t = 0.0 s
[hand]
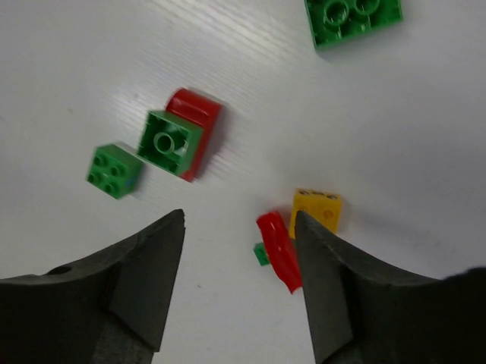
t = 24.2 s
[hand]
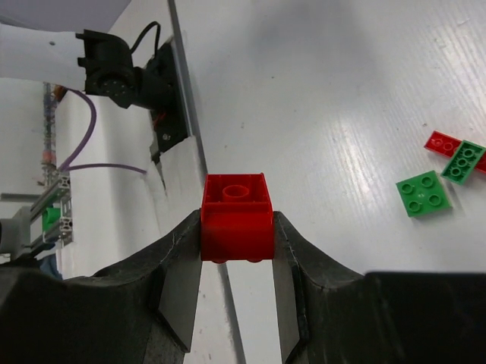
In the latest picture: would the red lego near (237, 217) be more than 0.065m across Nope
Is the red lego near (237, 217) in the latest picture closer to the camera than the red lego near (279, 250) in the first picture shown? Yep
